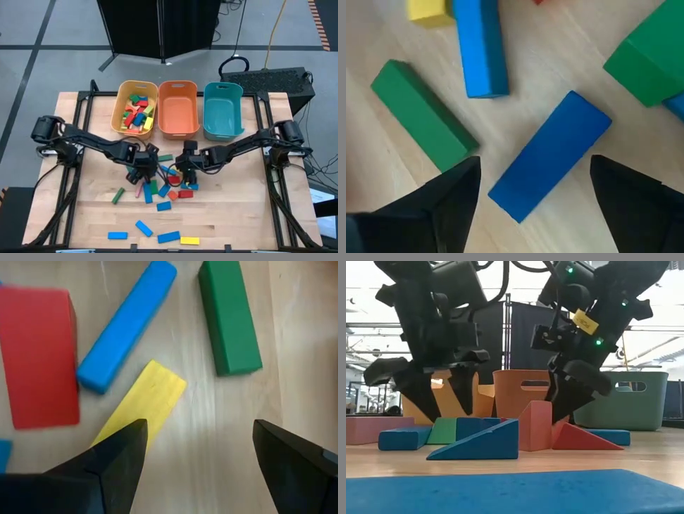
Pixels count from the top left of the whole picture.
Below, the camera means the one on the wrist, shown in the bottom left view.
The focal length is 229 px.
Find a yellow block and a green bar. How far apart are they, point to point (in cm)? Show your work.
Yellow block: at (142, 398), depth ~ 11.2 cm
Green bar: at (229, 318), depth ~ 13.5 cm
Difference in the image plane ~ 6.7 cm
Depth difference = 13.5 - 11.2 = 2.3 cm
Total distance = sqrt(difference in the image plane**2 + depth difference**2) = sqrt(6.7**2 + 2.3**2) = 7.1 cm
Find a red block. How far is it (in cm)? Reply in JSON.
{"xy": [36, 356], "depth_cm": 10.1}
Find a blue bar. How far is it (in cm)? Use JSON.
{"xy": [128, 324], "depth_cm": 10.8}
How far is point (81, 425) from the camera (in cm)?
11.6
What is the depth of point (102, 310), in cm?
13.0
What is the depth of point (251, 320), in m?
0.138
